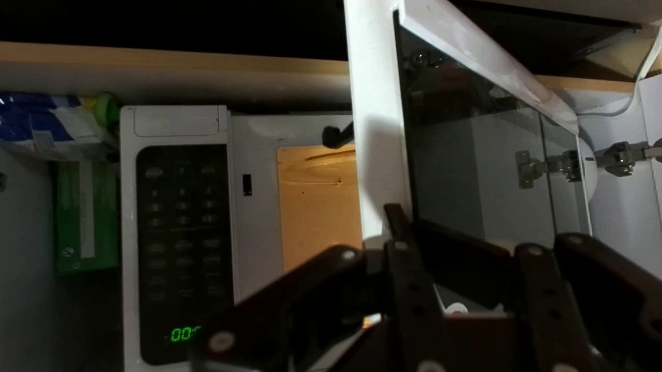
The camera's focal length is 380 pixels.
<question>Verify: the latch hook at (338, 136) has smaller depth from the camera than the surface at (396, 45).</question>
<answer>no</answer>
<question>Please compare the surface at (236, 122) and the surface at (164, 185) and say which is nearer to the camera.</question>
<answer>the surface at (164, 185)</answer>
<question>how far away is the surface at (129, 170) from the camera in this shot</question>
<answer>33.9 cm</answer>
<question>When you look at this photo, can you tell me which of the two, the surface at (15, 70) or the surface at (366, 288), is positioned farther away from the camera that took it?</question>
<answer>the surface at (15, 70)</answer>
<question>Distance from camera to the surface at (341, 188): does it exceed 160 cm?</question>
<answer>no</answer>
